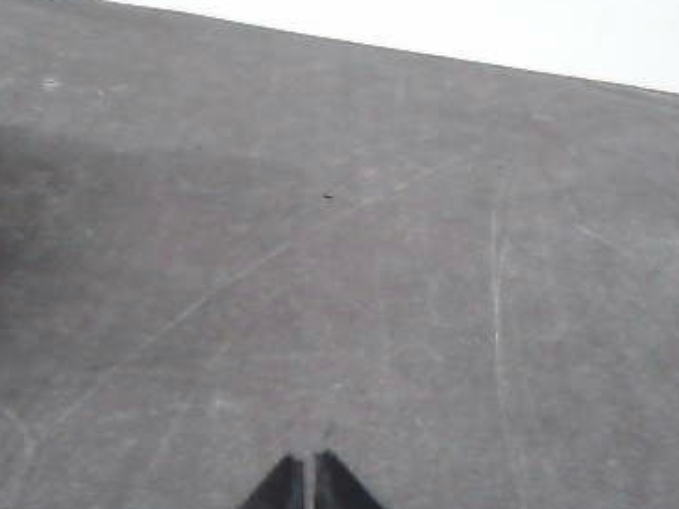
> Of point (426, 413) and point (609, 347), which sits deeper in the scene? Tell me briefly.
Comparing point (426, 413) with point (609, 347), the object at greater depth is point (609, 347).
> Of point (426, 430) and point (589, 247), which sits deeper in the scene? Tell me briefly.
Comparing point (426, 430) with point (589, 247), the object at greater depth is point (589, 247).
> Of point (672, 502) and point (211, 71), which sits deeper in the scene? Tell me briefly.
Comparing point (672, 502) with point (211, 71), the object at greater depth is point (211, 71).
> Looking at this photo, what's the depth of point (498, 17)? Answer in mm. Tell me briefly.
Point (498, 17) is at a depth of 693 mm.
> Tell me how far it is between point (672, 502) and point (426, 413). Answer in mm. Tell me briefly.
The direct distance between point (672, 502) and point (426, 413) works out to 92 mm.
